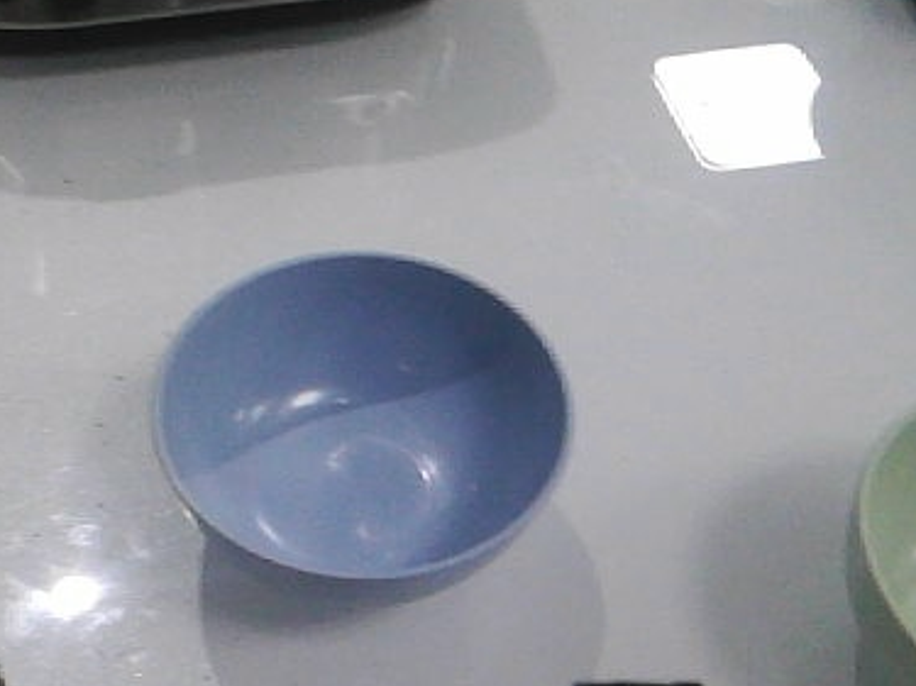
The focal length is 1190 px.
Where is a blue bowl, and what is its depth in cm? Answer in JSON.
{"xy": [365, 413], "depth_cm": 44.0}
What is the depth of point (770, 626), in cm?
39.8
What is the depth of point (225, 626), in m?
0.40
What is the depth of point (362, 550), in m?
0.41
